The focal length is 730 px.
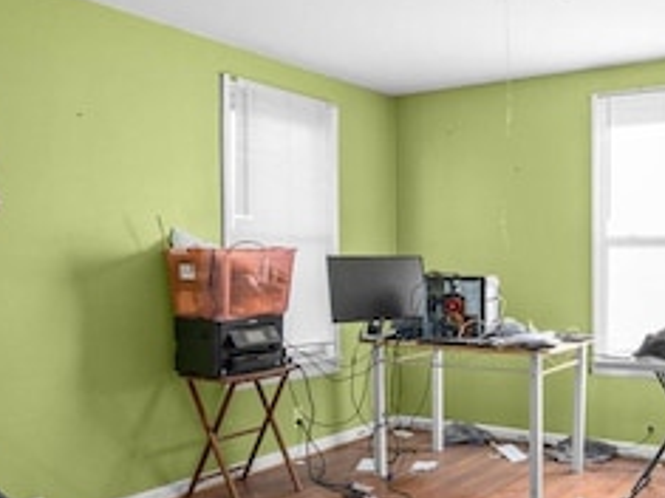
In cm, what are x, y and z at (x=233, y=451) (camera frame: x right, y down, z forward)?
(-52, 119, 448)

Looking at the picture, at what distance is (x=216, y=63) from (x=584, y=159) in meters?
2.34

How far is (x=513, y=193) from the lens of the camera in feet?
16.3

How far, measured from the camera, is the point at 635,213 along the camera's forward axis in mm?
4390

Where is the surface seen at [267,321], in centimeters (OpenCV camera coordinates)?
(-29, 39, 408)

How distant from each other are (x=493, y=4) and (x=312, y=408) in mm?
2830

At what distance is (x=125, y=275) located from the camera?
13.4 feet

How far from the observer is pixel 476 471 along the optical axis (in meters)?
4.27

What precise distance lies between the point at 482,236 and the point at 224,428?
2.15m

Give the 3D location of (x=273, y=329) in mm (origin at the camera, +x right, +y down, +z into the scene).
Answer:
(-266, 440, 4090)

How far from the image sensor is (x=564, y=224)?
4.71 metres

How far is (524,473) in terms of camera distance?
412 cm

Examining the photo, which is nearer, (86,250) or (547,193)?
(86,250)

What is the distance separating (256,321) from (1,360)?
3.65 feet

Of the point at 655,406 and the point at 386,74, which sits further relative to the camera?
the point at 386,74

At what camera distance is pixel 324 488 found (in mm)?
4176

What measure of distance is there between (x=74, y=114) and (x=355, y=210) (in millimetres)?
2014

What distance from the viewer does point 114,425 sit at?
13.1ft

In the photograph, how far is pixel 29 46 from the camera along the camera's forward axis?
3.76 metres

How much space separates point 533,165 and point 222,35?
211cm
